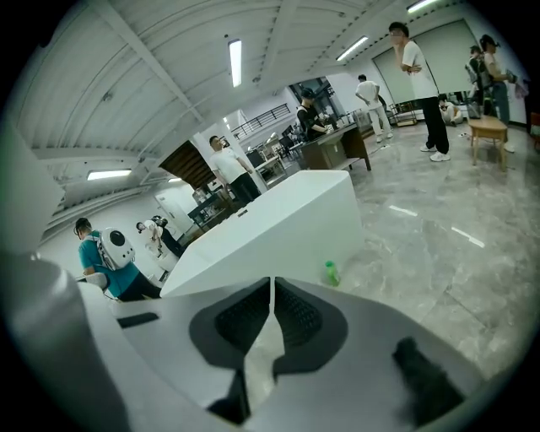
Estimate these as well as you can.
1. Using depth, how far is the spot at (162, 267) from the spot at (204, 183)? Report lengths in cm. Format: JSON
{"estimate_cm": 335.4}
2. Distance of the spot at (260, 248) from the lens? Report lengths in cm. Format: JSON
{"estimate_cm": 63.8}
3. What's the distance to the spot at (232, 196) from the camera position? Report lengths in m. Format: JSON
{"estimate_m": 3.935}
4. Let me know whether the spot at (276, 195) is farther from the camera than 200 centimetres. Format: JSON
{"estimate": false}
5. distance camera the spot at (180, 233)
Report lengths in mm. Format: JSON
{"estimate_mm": 4488}
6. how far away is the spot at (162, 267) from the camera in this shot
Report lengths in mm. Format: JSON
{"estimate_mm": 2808}
